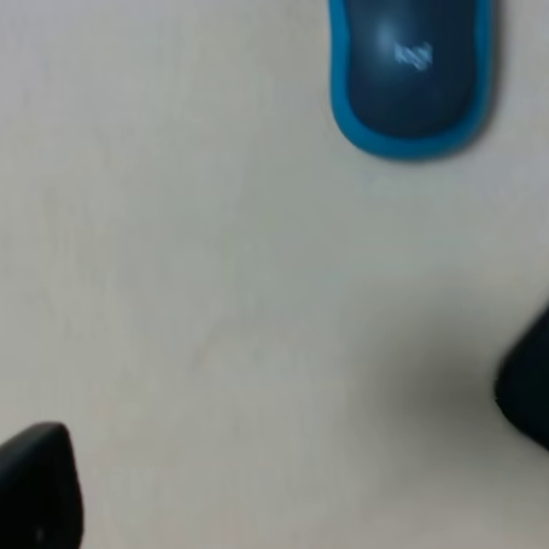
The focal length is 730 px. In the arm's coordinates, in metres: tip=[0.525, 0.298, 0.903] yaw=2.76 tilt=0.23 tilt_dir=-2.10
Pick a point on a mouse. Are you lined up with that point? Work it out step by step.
Mouse: pixel (413, 54)
Where the gripper would land: (345, 292)
Gap right in the picture ≈ 0.023 m
Gap up in the picture ≈ 0.083 m
Picture right, in the arm's axes = (cos(yaw), sin(yaw)) = (cos(2.76), sin(2.76)) = (-0.928, 0.372)
Picture up, in the arm's axes = (-sin(yaw), cos(yaw)) = (-0.372, -0.928)
Move = gap right × picture right + gap up × picture up = 0.023 × (-0.928, 0.372) + 0.083 × (-0.372, -0.928) = (-0.052, -0.068) m
New position = tip + move = (0.525, 0.298) + (-0.052, -0.068) = (0.473, 0.230) m
Distance to move = √((-0.052)² + (-0.068)²) = 0.086 m
Lined up (within 0.02 m)? 0.086 ≥ 0.02, so no
